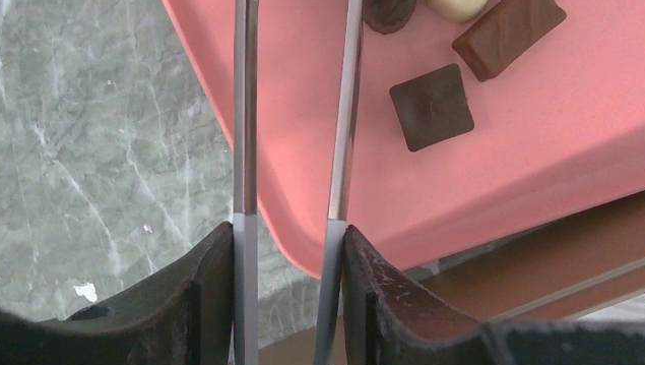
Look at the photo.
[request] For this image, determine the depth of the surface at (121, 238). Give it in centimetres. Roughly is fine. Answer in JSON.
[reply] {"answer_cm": 22}
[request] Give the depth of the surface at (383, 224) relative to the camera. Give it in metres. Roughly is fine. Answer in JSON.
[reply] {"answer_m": 0.20}
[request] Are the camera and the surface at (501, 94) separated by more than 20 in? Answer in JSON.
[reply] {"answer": false}
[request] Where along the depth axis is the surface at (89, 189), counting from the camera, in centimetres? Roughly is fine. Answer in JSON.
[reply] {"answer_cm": 21}
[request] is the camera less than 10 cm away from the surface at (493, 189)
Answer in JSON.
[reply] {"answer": false}
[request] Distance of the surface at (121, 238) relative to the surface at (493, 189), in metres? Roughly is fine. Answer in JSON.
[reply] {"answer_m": 0.18}
